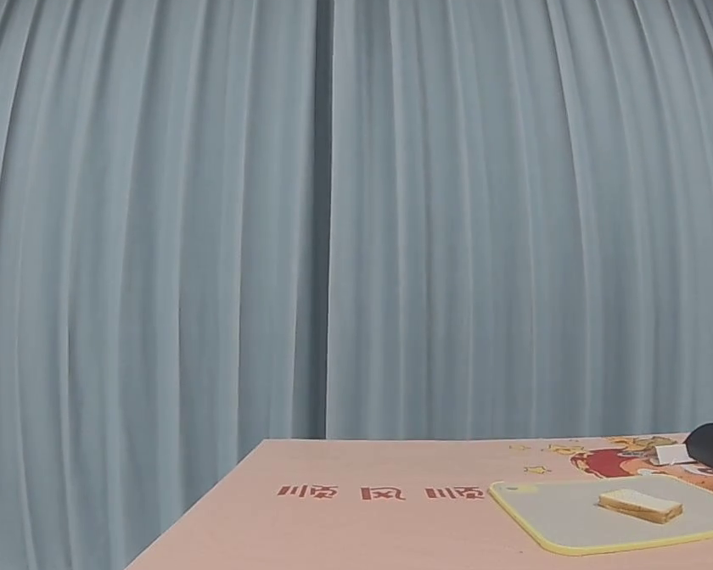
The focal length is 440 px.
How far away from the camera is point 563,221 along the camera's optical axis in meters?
1.377

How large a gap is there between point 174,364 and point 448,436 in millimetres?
864

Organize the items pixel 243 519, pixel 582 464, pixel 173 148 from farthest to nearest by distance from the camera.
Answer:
1. pixel 173 148
2. pixel 582 464
3. pixel 243 519

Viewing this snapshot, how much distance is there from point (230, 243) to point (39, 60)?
1.215 metres

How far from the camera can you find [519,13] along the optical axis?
1.532 metres

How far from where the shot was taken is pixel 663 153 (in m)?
1.425

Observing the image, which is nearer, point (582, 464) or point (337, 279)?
point (582, 464)

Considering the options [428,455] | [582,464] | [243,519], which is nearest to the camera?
[243,519]

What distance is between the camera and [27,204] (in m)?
1.348

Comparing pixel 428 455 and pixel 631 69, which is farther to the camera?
pixel 631 69

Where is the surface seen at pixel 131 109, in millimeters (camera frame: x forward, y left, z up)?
(1407, 764, 634)

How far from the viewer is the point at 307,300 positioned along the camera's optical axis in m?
1.305

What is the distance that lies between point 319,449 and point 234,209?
2.872ft

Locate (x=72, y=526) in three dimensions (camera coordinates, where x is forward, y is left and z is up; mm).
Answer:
(1166, 960, -787)

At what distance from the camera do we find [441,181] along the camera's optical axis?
4.588 feet

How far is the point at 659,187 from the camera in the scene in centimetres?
140.8

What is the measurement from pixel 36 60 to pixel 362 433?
1.919m

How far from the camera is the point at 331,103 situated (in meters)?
1.414

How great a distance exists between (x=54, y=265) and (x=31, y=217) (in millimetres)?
210

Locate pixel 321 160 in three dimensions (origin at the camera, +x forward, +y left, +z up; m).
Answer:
(1.397, 0.107, 0.394)

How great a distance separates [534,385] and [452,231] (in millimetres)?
529

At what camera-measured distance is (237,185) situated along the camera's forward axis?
1.351 meters
